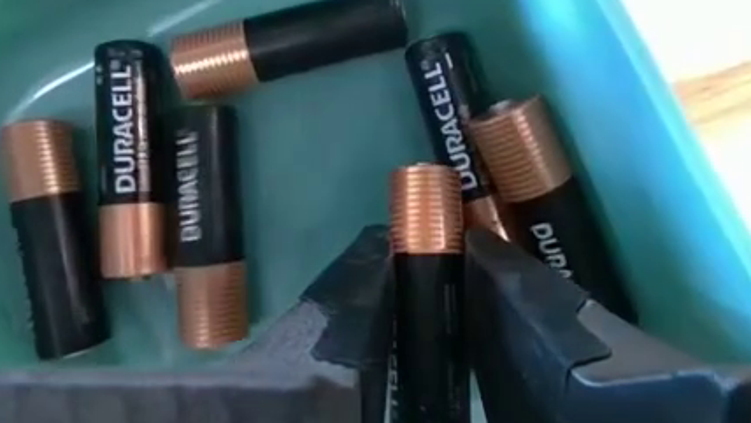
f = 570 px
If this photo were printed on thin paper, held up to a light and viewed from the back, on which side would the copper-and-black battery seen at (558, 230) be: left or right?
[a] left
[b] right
a
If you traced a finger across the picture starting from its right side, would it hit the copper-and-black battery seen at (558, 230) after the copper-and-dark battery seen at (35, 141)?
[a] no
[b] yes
a
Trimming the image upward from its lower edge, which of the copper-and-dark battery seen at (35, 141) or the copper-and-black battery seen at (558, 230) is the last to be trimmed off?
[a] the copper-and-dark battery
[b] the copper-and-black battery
a
